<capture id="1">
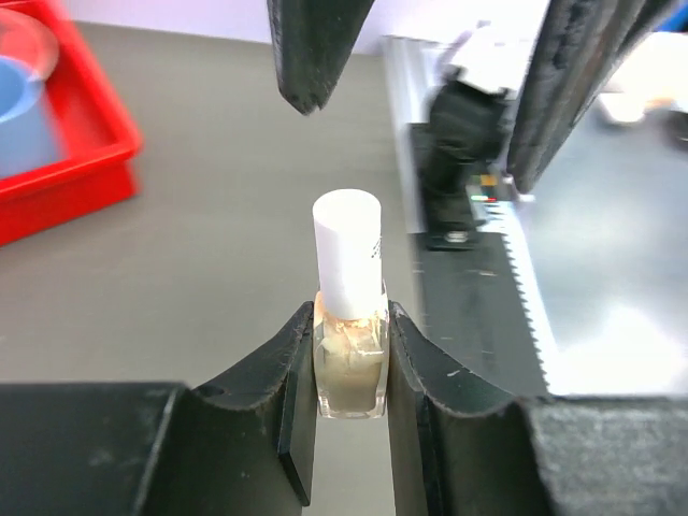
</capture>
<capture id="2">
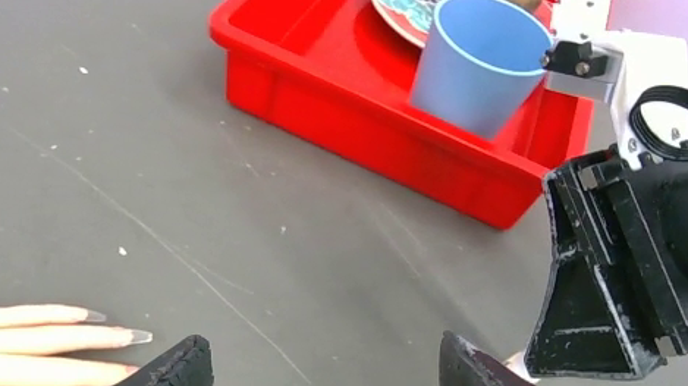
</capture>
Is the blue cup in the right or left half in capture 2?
Right.

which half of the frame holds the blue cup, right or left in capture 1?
Left.

